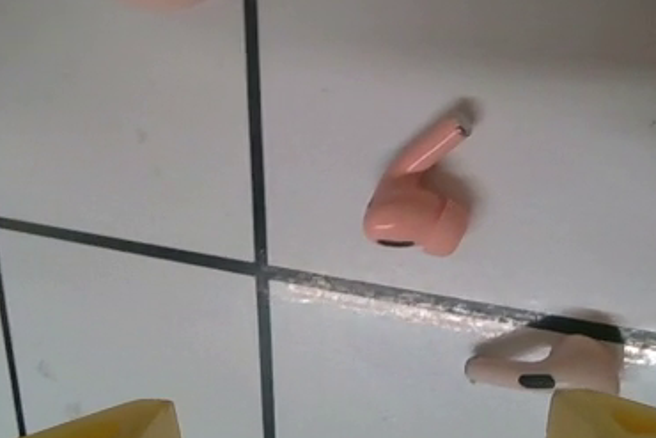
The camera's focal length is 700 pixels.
Suppose the paler earbud at (541, 362) gets bumped rightward in the photo. Does that move it toward the centre? No
If a waterline drawn on the image rose steadily from its bottom edge, which of the salmon earbud at (417, 203) or the paler earbud at (541, 362) would it reach last? The salmon earbud
Poking the paler earbud at (541, 362) so it drifts away from the salmon earbud at (417, 203): right or left side, as the camera sees it? Left
